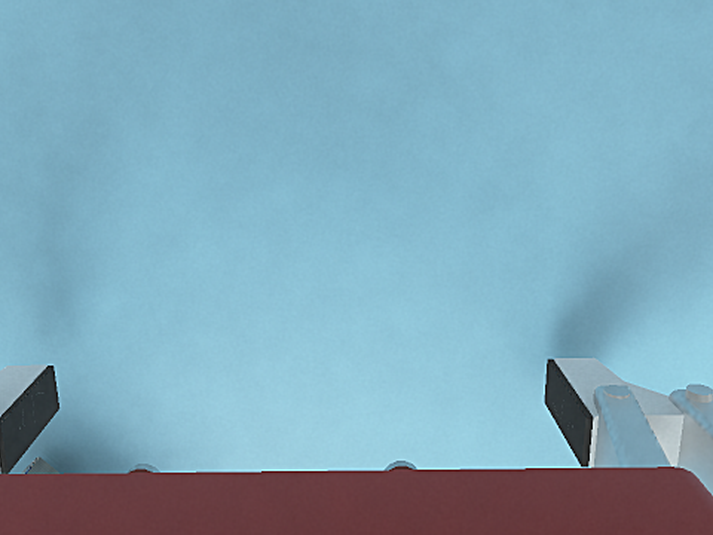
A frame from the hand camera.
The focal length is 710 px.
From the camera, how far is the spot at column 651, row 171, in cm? 15 cm
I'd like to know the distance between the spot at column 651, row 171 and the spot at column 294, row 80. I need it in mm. 75 mm
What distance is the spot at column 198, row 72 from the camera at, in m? 0.14 m
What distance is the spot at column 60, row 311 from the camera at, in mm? 162 mm
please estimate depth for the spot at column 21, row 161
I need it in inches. 6 in
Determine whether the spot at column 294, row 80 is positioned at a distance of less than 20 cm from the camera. yes
